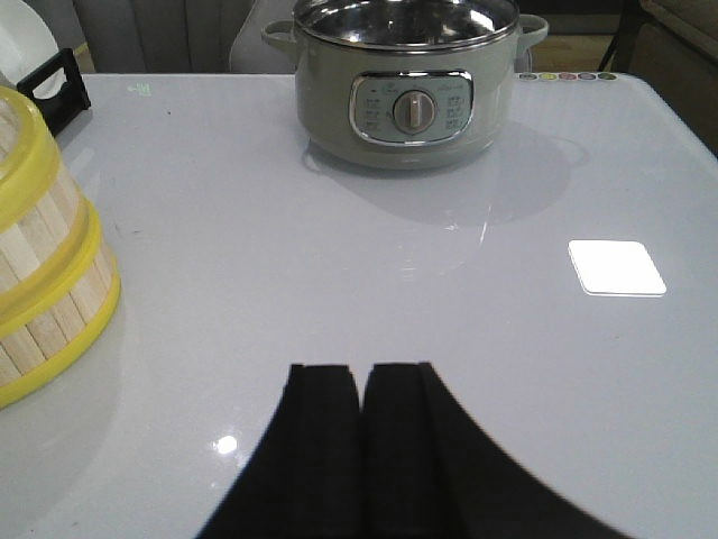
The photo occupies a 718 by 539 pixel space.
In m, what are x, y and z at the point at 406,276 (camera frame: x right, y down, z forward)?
(0.044, 0.017, 0.473)

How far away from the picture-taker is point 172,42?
4.631 feet

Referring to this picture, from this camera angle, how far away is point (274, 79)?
81.5 cm

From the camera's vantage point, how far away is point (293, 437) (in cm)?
9.0

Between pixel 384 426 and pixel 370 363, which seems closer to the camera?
pixel 384 426

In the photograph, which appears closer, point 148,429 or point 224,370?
point 148,429

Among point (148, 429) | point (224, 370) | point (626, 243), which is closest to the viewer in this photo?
point (148, 429)

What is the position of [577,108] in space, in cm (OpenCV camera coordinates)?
(29.0, -19.4, 72.7)

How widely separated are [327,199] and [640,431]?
34.6 centimetres

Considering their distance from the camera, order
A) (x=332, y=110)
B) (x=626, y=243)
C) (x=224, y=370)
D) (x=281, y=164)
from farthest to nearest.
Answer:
(x=281, y=164), (x=332, y=110), (x=626, y=243), (x=224, y=370)

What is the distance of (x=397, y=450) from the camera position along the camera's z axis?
0.295 ft

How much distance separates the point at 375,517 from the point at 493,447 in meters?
0.021

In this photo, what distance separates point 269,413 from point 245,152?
1.210 feet

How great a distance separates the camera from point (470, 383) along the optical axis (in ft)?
1.265

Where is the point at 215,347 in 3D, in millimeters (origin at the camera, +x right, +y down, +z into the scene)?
(-105, 68, 417)

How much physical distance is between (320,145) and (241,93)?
9.06 inches

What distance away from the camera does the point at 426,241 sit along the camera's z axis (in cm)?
51.1

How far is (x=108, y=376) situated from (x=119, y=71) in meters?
1.244

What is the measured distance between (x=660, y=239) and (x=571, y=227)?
0.255 ft

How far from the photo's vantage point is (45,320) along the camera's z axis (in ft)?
1.245

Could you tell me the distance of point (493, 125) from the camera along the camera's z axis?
591 mm

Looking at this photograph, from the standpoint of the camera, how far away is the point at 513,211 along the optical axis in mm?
551

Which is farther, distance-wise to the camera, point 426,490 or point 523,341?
point 523,341
